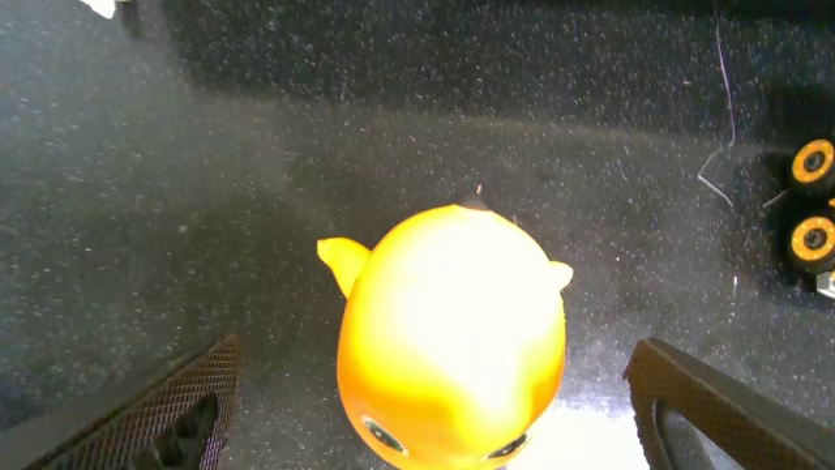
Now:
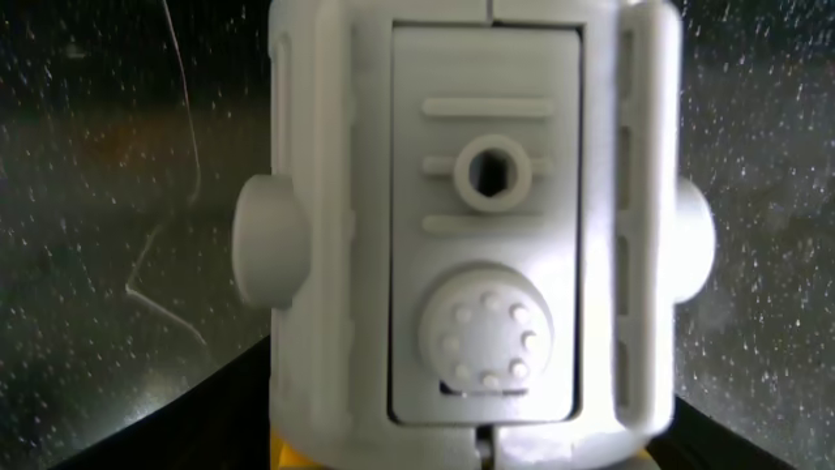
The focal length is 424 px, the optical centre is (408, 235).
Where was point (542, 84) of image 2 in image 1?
out of view
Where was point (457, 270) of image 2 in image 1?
out of view
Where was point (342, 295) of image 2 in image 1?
out of view
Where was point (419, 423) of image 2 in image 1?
out of view
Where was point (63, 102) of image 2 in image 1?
[681, 110]
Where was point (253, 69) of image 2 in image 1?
[762, 110]
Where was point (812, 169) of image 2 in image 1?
out of view
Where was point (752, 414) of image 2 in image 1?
out of view
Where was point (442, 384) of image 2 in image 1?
out of view
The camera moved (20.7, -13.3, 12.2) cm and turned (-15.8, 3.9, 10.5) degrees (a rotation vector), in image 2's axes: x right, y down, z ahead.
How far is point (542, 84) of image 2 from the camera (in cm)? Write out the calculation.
Same point in image 1: out of view, so can't triangulate
Estimated depth: about 5.5 cm
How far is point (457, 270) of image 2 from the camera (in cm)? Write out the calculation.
Same point in image 1: out of view, so can't triangulate
Estimated depth: about 5.5 cm
